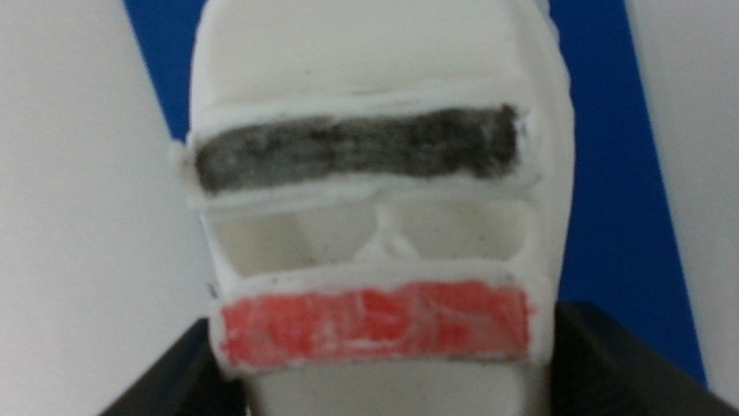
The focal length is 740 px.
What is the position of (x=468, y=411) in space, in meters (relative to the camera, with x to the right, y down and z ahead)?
(0.013, 0.026, 0.096)

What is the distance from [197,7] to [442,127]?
77mm

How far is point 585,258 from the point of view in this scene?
157 mm

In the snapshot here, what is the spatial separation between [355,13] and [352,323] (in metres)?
0.039

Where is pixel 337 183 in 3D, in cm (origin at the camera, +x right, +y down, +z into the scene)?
(-0.4, -0.3, 9.1)

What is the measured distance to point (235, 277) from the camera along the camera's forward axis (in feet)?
0.325

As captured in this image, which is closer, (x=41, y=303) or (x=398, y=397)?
(x=398, y=397)

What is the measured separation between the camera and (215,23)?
0.322 ft

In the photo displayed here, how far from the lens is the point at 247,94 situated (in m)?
0.096

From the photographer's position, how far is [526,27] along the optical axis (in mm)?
107

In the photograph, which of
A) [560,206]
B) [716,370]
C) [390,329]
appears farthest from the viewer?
[716,370]

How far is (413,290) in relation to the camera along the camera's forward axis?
0.087 meters

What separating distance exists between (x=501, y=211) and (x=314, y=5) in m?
0.036

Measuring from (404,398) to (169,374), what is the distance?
0.099 feet

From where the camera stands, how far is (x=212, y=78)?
0.098 m

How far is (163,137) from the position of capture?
157mm

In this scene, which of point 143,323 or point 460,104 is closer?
point 460,104

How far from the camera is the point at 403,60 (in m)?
0.094

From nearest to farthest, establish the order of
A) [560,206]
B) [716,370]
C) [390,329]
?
[390,329], [560,206], [716,370]

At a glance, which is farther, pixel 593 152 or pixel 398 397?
pixel 593 152

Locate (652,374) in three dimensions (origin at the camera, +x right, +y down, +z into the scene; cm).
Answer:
(3.5, 2.0, 9.2)
